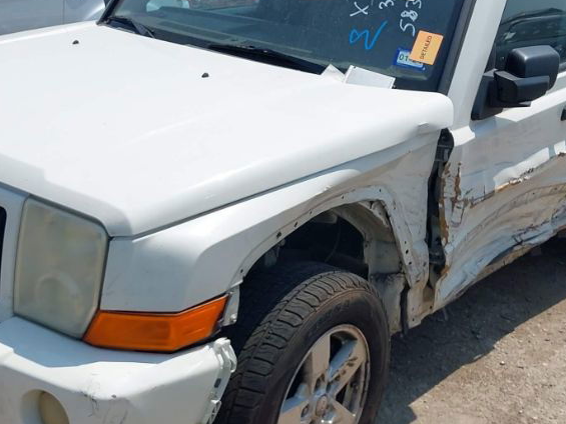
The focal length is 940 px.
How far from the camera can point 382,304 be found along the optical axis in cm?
326

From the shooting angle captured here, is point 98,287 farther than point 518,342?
No

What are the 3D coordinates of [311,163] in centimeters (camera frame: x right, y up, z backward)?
(8, 14, -281)

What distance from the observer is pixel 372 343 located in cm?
325

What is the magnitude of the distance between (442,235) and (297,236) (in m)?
0.54

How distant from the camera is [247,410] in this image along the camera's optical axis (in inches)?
107

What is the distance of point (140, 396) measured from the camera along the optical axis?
2.39m

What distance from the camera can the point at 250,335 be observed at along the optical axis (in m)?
2.79

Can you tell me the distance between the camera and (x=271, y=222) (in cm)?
266

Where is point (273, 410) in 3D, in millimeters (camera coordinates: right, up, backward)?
(-27, -592, -2812)

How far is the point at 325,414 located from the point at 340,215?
2.19ft

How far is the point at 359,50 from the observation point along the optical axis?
3565mm

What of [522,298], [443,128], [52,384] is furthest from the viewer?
[522,298]

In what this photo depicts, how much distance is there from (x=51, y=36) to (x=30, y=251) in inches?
67.9

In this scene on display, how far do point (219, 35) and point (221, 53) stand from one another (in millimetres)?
164

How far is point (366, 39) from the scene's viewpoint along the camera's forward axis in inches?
141

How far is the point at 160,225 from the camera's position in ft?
7.97

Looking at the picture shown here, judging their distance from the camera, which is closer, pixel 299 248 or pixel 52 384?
pixel 52 384

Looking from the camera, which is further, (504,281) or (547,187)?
(504,281)

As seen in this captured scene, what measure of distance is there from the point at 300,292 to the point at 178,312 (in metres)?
0.55

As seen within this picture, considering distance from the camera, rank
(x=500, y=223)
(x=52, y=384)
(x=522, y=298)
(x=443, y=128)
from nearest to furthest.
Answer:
(x=52, y=384), (x=443, y=128), (x=500, y=223), (x=522, y=298)

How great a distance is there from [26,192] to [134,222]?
13.8 inches

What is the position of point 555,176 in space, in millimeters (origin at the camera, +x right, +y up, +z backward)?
(1231, 161, -4255)
